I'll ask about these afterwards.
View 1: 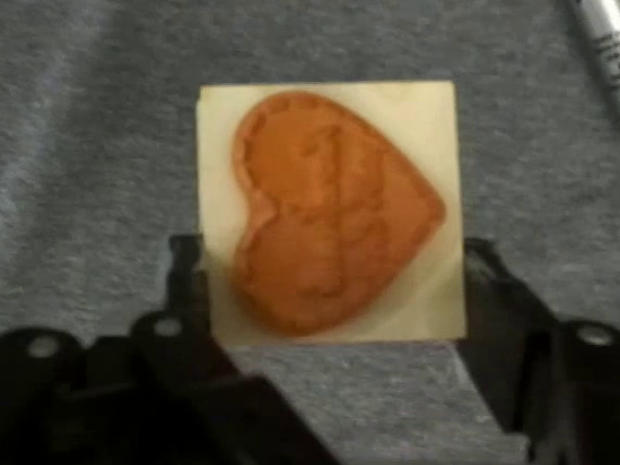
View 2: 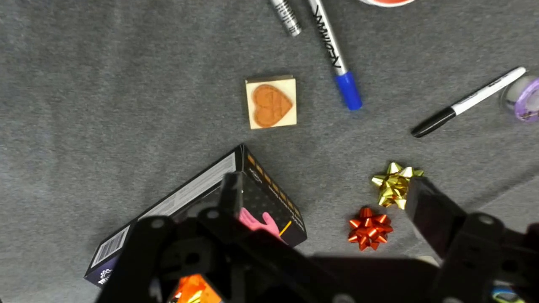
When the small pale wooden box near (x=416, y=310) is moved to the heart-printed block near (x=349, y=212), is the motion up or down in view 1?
Up
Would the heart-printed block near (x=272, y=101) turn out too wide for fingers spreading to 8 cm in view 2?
No
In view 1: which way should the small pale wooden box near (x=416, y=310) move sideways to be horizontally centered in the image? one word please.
Left
